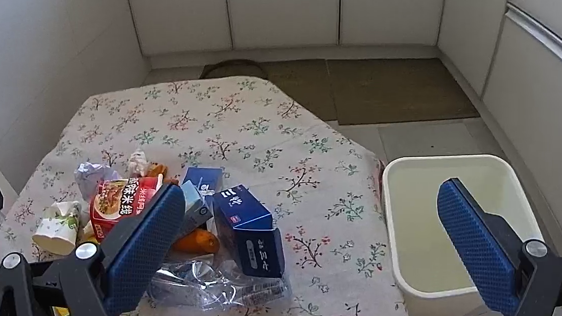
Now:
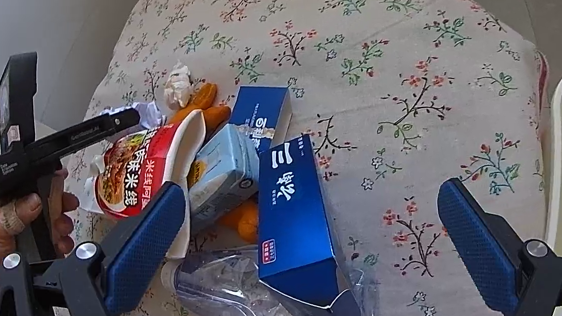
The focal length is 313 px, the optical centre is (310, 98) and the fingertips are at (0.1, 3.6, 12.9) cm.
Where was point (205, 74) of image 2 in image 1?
[158, 159]
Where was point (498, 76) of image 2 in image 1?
[348, 166]
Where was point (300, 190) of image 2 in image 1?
[246, 201]
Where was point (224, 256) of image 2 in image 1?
[183, 263]
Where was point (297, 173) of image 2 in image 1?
[242, 196]
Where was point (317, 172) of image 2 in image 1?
[251, 195]
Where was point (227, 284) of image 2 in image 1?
[190, 277]
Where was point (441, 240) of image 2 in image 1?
[322, 246]
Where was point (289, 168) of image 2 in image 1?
[236, 195]
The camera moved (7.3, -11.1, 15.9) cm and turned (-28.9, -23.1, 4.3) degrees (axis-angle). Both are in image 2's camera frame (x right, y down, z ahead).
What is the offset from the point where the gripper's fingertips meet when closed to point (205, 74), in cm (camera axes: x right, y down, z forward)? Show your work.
In image 1: (158, 159)
Lens distortion: too large to triangulate
Depth ≈ 33.9 cm
Right of the camera ≈ -12.0 cm
Down from the camera ≈ -2.7 cm
Offset = (right, down, depth) − fingertips = (-12.0, -2.7, 33.9) − (0.1, 3.6, 12.9) = (-12.1, -6.3, 21.0) cm
Is that point where the fingertips would close? no
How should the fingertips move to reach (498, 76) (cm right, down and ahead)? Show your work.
In image 1: (348, 166)
Lens distortion: too large to triangulate
Depth ≈ 22.6 cm
Right of the camera ≈ 15.6 cm
Down from the camera ≈ -1.8 cm
Offset = (right, down, depth) − fingertips = (15.6, -1.8, 22.6) − (0.1, 3.6, 12.9) = (15.5, -5.4, 9.7) cm
Is that point where the fingertips would close? no
